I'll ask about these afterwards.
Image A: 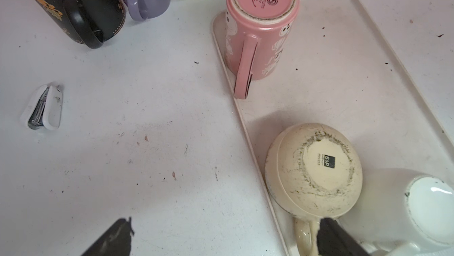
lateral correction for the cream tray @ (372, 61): right
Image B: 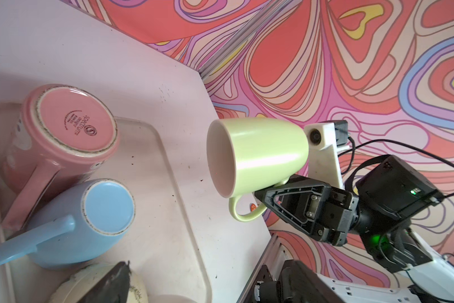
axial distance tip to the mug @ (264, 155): 11.6 cm
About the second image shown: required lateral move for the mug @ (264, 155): right
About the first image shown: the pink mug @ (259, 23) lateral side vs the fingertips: right
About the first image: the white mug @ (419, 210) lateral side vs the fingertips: right
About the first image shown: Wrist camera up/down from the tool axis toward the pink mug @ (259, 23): up
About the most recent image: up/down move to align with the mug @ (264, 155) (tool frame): up 1.0 cm
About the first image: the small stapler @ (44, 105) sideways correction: left 24.2 cm
